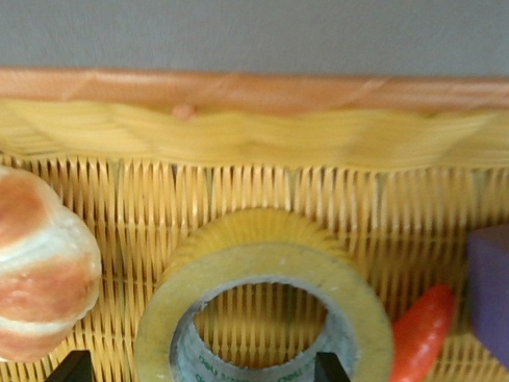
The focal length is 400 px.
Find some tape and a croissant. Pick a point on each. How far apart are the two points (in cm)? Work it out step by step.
Tape: at (266, 263), depth: about 15.9 cm
Croissant: at (23, 257), depth: about 16.6 cm
Offset across the image: about 10.0 cm
Depth offset = 16.6 - 15.9 = 0.7 cm
Straight-line distance = sqrt(offset across the image^2 + depth offset^2) = sqrt(10.0^2 + 0.7^2) = 10.0 cm
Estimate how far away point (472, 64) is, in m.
0.183
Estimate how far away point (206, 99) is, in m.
0.137
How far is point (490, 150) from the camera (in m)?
0.164
